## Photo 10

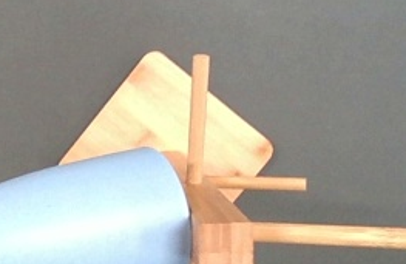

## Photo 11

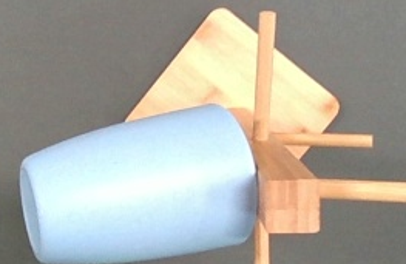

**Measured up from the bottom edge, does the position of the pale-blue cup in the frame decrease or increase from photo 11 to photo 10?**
decrease

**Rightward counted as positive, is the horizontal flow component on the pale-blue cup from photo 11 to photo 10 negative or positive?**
negative

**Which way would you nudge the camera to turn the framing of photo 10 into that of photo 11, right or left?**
left

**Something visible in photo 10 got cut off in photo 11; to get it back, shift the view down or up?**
up

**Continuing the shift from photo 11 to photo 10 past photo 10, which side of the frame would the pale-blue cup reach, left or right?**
left

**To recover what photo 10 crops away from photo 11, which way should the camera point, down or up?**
down

